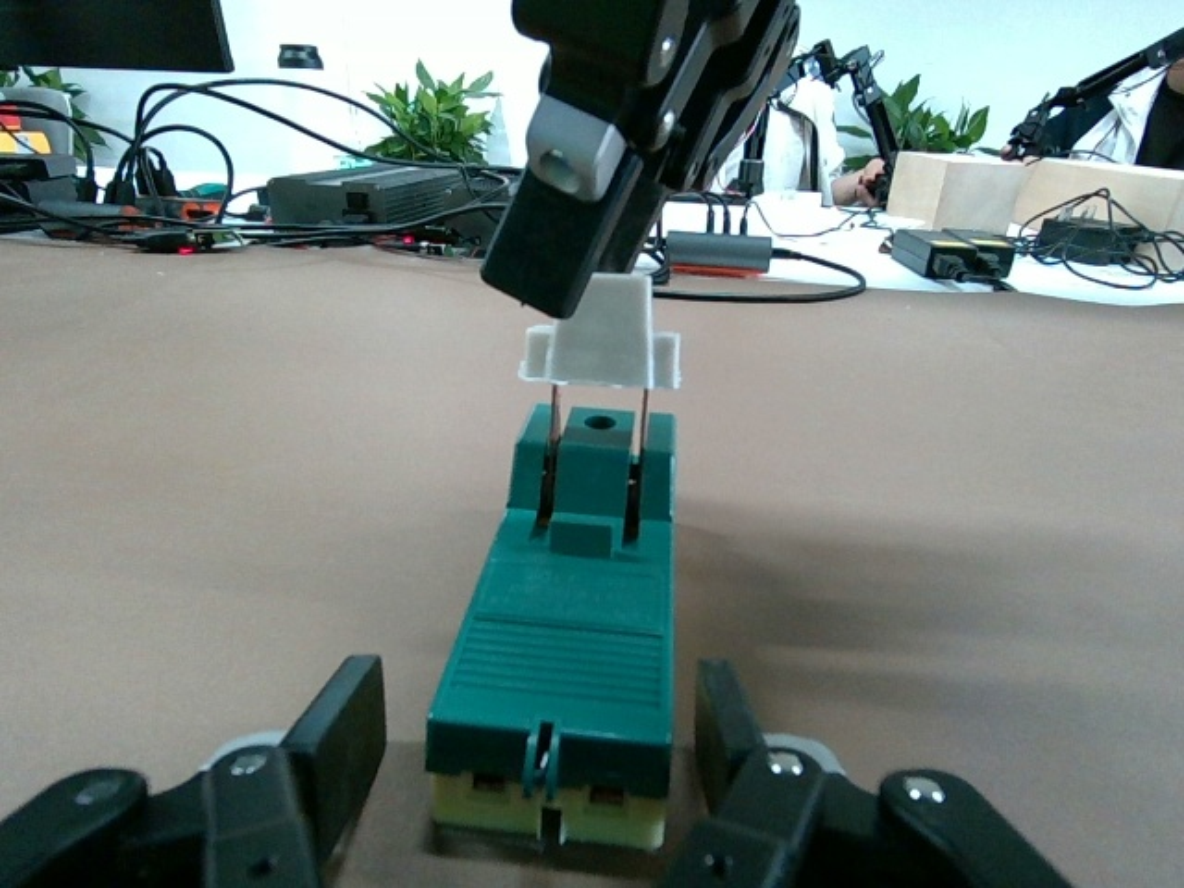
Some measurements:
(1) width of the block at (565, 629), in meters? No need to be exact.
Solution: roughly 0.04 m
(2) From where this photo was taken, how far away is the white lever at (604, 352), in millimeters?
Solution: roughly 179 mm
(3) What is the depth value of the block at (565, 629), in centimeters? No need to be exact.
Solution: roughly 15 cm
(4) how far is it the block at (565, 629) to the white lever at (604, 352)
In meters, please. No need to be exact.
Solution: roughly 0.07 m
